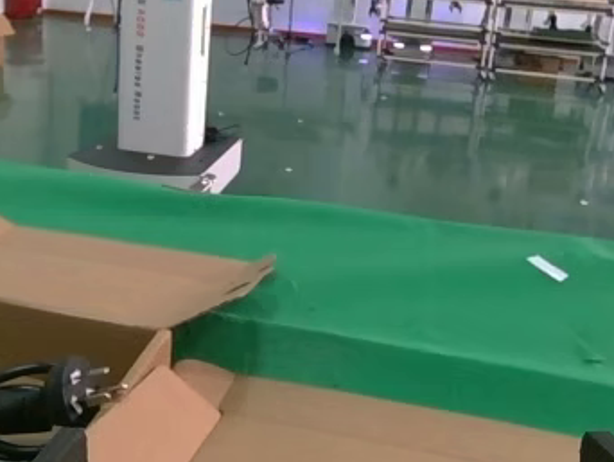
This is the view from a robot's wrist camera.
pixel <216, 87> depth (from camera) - 4.8 metres
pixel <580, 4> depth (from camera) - 5.3 metres
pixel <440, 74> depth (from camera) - 5.7 metres
